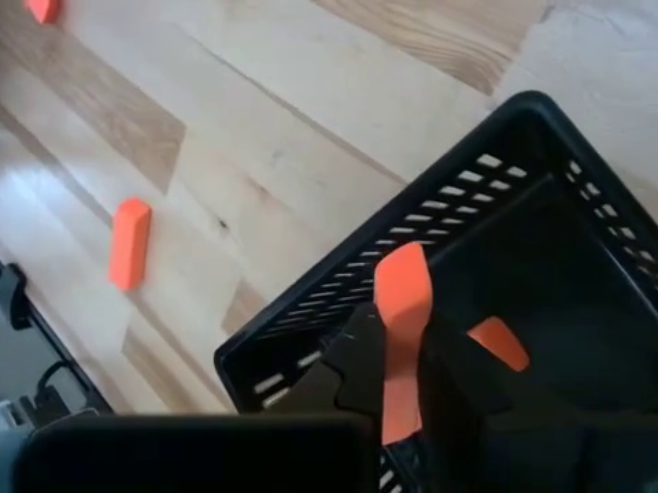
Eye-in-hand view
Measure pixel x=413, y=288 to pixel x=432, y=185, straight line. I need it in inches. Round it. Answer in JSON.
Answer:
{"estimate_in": 2}
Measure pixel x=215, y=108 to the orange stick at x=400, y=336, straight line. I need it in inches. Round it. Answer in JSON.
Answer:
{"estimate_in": 8}
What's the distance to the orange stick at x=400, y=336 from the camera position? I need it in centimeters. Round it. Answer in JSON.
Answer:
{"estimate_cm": 9}
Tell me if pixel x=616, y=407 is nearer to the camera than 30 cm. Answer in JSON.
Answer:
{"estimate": true}
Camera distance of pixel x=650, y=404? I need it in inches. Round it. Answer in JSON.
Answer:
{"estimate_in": 6}
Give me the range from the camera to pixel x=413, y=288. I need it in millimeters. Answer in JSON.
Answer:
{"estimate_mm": 94}
